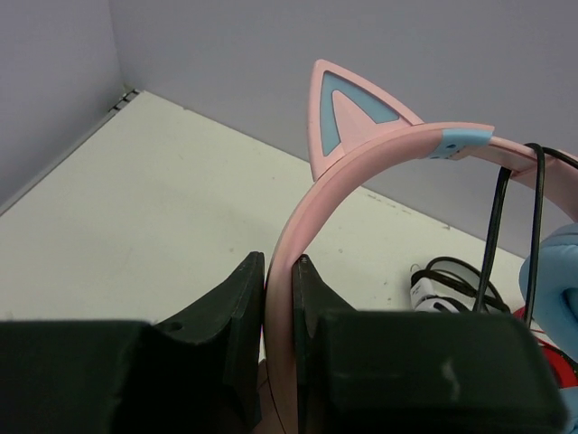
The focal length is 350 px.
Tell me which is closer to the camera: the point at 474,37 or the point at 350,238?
the point at 474,37

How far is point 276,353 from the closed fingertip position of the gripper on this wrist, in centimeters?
3.8

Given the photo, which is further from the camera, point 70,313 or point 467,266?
point 467,266

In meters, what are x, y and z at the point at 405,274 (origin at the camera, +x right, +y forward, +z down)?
(0.192, 0.590, 0.088)

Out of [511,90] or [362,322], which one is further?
[511,90]

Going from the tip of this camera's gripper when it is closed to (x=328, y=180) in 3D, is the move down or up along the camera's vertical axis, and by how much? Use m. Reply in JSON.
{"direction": "up", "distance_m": 0.032}

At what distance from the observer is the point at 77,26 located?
1.739 ft

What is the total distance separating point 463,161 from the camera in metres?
0.573

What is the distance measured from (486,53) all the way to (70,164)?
0.623m

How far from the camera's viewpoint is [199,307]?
88 mm

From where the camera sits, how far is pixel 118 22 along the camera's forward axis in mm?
596

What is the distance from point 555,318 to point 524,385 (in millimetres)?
186

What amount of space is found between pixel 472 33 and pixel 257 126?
370 millimetres

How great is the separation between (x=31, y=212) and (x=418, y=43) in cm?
58.5

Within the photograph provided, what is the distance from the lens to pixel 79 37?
1.786ft

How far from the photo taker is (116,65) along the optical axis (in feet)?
2.142

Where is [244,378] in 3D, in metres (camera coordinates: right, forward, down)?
(-0.012, 0.087, 0.039)

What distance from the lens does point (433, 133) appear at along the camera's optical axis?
0.150 m

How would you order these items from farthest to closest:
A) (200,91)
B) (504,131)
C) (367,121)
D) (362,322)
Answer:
(200,91) → (504,131) → (367,121) → (362,322)

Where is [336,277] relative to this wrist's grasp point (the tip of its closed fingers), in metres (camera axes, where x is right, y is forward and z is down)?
(0.076, 0.406, 0.071)

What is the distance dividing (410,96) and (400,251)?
25.6 cm

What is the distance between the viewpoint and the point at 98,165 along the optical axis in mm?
564

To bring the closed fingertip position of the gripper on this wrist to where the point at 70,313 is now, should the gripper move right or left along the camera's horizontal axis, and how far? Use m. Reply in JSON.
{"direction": "left", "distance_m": 0.269}

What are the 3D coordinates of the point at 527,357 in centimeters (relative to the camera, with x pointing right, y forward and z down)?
(2.2, 3.2, 1.3)

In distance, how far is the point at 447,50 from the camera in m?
0.463

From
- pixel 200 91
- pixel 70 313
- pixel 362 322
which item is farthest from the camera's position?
pixel 200 91
